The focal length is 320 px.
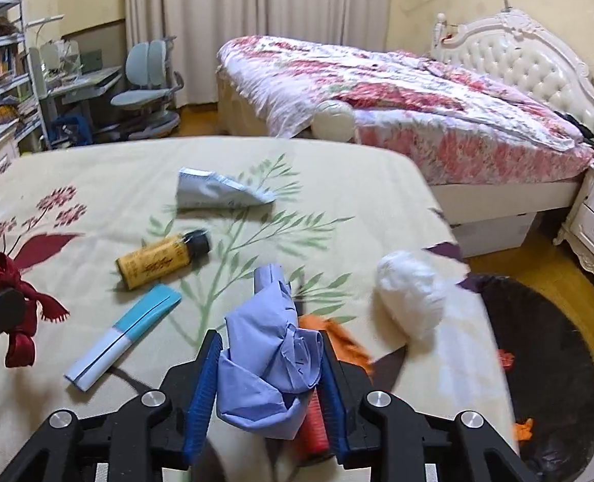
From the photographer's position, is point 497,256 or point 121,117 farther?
point 121,117

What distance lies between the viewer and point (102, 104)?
2212 millimetres

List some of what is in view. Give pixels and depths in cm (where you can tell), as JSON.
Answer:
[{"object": "yellow bottle", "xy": [163, 260], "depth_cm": 20.4}, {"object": "white tissue wad", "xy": [413, 295], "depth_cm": 17.7}, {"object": "black trash bag", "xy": [549, 362]}, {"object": "orange-red wrapper", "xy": [334, 336]}, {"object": "grey crumpled tube", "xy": [216, 191], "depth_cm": 27.1}, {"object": "crumpled pale blue paper", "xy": [268, 372], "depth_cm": 10.1}]

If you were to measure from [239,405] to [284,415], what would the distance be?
15mm

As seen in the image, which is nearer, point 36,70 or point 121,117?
point 36,70

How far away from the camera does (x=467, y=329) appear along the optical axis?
20.2cm

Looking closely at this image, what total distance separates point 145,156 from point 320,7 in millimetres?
2932

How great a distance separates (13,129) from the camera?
88.3cm

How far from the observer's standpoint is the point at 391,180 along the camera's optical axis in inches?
14.28

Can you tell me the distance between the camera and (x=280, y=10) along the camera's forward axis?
90.85 inches

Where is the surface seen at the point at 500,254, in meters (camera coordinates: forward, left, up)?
(1.299, -0.991, -0.047)

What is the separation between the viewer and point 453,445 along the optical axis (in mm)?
61

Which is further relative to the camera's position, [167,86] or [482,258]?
[167,86]

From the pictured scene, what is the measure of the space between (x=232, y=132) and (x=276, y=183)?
6.022 ft

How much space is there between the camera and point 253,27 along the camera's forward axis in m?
2.346

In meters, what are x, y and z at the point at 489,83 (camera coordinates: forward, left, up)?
(1.410, -1.128, 0.918)

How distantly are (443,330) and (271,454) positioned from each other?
141 millimetres

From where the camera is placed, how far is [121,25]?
1.952 m
